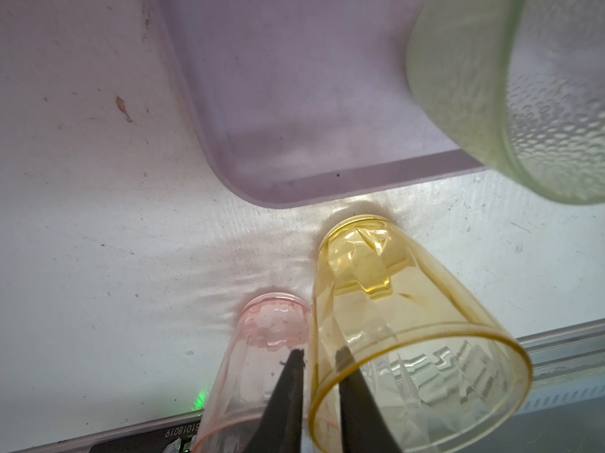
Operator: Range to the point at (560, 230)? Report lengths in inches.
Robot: Roughly 6.5 inches
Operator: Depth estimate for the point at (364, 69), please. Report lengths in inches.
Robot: Roughly 4.5 inches
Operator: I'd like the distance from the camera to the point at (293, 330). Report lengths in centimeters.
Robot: Roughly 15.3 centimeters
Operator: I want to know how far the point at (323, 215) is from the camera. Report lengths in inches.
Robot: Roughly 6.0 inches
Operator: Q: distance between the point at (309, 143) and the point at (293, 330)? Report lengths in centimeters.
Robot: Roughly 10.1 centimeters
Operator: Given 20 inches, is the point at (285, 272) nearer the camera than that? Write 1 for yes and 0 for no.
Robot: 1
